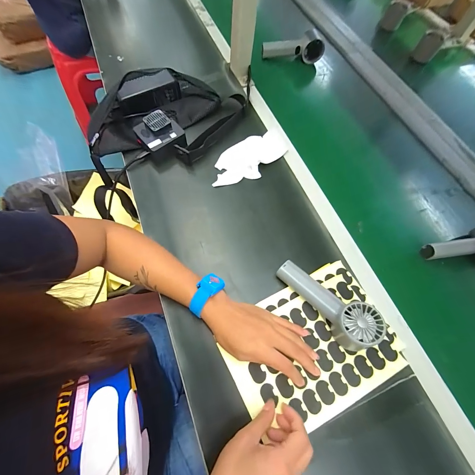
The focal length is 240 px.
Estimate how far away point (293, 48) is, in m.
0.609
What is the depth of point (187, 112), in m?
0.446
